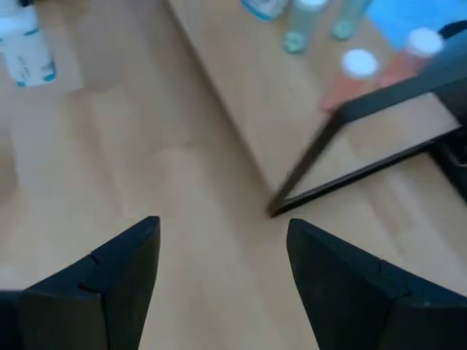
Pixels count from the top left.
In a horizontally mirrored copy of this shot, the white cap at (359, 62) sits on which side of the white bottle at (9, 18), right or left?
Left.
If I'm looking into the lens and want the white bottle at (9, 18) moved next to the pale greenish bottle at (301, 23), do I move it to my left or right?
Left.
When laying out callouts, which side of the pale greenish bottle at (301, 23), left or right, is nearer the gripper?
Left.
